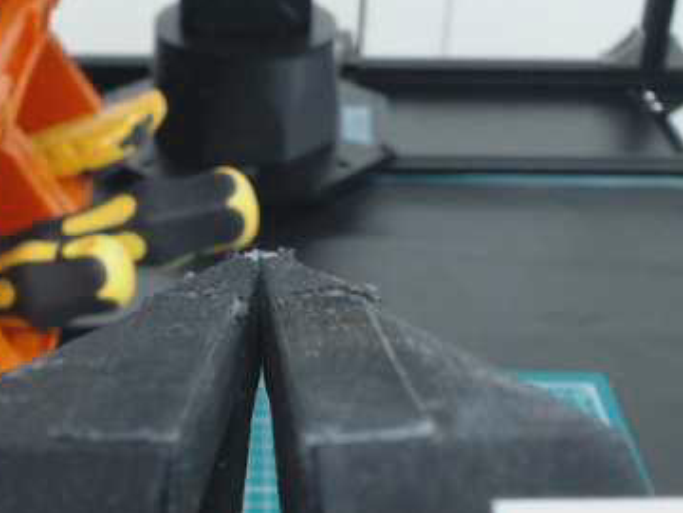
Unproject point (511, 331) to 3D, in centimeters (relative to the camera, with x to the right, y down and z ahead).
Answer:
(9.1, 4.0, 65.6)

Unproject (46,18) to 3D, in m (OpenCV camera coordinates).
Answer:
(-0.094, -0.076, 0.379)

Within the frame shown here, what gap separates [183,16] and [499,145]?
0.247 m

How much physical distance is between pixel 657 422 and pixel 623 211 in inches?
8.22

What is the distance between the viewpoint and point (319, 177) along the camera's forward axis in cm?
74.7

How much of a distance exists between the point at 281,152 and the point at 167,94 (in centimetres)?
8.0

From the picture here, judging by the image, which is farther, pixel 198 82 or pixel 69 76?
pixel 198 82

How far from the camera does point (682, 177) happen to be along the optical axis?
814 millimetres

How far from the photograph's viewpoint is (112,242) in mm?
367

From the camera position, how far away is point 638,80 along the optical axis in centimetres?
95.1

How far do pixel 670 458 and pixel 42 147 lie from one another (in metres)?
0.325

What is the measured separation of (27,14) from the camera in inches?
14.14

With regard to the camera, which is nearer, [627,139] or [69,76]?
[69,76]

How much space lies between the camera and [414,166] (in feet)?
2.598

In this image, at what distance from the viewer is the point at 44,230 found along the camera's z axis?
37.7 cm

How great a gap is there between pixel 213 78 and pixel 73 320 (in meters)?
0.380

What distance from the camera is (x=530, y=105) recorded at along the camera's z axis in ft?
2.987

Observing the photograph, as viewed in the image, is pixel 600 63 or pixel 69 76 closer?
pixel 69 76

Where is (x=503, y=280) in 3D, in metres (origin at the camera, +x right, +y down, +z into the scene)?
(0.093, 0.014, 0.699)

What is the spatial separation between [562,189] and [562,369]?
0.644 ft

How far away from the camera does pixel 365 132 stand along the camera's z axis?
80.7cm
